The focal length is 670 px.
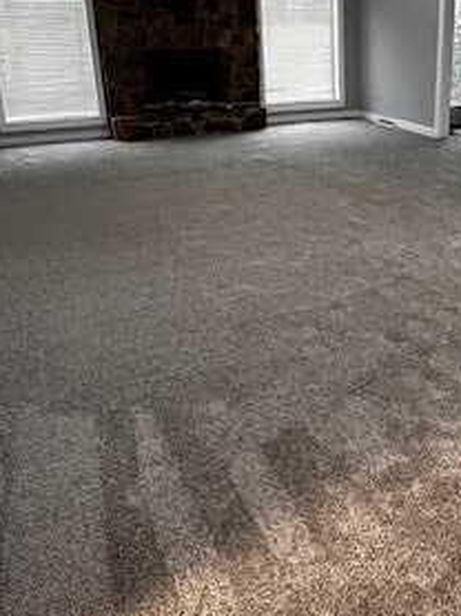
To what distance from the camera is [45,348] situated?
2.76 meters

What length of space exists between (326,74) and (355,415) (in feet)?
21.7

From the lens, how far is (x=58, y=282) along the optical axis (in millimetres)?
3444

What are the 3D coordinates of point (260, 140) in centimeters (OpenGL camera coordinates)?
(33, 176, -692)

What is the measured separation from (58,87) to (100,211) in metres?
3.19

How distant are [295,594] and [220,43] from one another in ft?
22.6

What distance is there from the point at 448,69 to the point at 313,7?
205cm

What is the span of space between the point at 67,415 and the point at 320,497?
3.05ft

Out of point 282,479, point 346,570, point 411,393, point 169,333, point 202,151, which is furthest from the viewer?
point 202,151

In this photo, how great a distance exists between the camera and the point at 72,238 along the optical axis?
163 inches

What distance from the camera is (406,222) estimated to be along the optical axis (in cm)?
406

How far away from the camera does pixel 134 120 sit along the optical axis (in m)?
7.25

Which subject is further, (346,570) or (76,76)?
(76,76)

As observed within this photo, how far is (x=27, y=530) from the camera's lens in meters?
1.79

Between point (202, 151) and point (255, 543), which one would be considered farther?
point (202, 151)

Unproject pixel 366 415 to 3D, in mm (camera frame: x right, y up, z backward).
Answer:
(448, -345, -2142)

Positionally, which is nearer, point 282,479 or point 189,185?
point 282,479

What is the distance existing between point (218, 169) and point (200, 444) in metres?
4.01

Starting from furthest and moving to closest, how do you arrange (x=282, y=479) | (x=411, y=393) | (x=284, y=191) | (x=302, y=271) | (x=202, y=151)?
(x=202, y=151), (x=284, y=191), (x=302, y=271), (x=411, y=393), (x=282, y=479)

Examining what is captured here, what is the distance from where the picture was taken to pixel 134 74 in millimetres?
7251

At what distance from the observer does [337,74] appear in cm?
789

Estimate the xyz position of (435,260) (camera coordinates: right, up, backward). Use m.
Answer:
(1.09, 0.26, -3.42)

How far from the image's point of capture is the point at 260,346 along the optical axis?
2648mm
